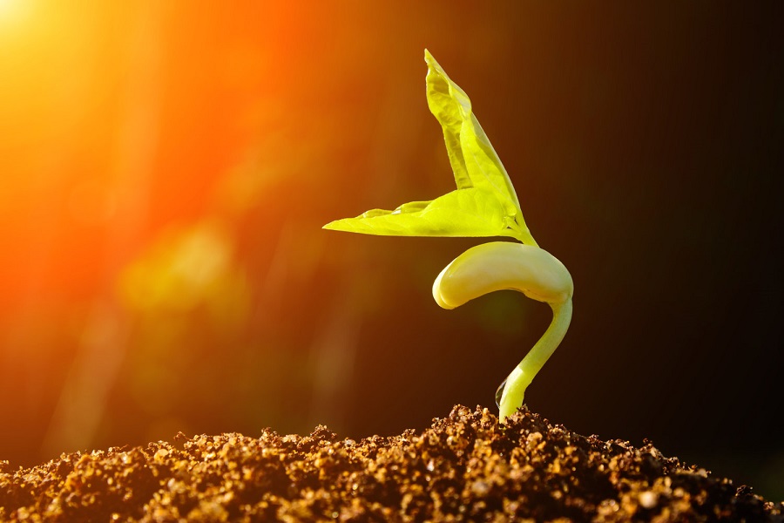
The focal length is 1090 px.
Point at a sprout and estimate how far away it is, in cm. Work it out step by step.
Pixel: (478, 220)
Opposite edges: (426, 50), (538, 369)
Span in the image = √((538 - 426)² + (369 - 50)²) = 338 px
True span ≈ 4.3 cm
Depth = focal length · true span / span in the image = 1090 · 4.3 / 338 = 13.9 cm
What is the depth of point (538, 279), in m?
0.136
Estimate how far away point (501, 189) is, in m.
0.142
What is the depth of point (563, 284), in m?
0.138
